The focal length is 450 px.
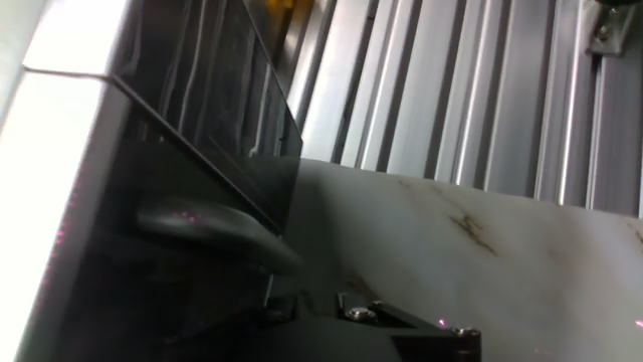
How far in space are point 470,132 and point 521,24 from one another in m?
0.12

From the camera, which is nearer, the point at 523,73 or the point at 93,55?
the point at 93,55

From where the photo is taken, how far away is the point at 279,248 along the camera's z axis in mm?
210

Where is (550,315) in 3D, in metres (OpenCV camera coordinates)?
(0.166, 0.102, 0.336)

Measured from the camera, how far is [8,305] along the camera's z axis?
0.337 ft

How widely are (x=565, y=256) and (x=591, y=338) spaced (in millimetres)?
59

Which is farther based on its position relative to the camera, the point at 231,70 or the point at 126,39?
the point at 231,70

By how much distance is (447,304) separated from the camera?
0.34 m

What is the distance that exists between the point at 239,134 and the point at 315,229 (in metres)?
0.17

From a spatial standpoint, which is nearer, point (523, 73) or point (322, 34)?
point (523, 73)

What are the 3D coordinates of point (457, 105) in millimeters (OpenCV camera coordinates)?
(116, -63, 396)

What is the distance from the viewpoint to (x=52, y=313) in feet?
0.36

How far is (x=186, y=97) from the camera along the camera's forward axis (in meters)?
0.16

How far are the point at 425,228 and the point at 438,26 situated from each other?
0.626 ft

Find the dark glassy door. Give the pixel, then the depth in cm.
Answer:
(217, 191), 20.1 cm

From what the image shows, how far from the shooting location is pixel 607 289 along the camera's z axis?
0.34m

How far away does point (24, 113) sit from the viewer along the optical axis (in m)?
0.12

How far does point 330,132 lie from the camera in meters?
0.40
